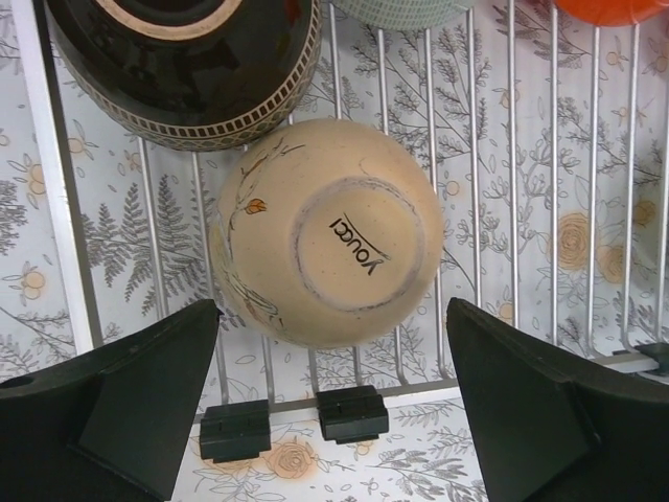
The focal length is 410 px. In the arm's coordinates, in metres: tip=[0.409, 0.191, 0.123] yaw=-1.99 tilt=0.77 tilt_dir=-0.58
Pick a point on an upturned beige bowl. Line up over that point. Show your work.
Upturned beige bowl: at (329, 246)
Going straight down, the gripper lands at: (331, 308)
Gap right in the image ≈ -0.001 m
Gap up in the image ≈ 0.022 m
Image right, in the arm's axes = (cos(yaw), sin(yaw)) = (cos(-1.99), sin(-1.99)) = (-0.407, -0.913)
Image up, in the arm's axes = (-sin(yaw), cos(yaw)) = (0.913, -0.407)
Move = gap right × image right + gap up × image up = -0.001 × (-0.407, -0.913) + 0.022 × (0.913, -0.407) = (0.020, -0.008) m
New position = tip + move = (0.409, 0.191) + (0.020, -0.008) = (0.429, 0.183) m
Distance to move = √(0.020² + (-0.008)²) = 0.022 m
Already lined up (within 0.02 m)? 0.022 ≥ 0.02, so no
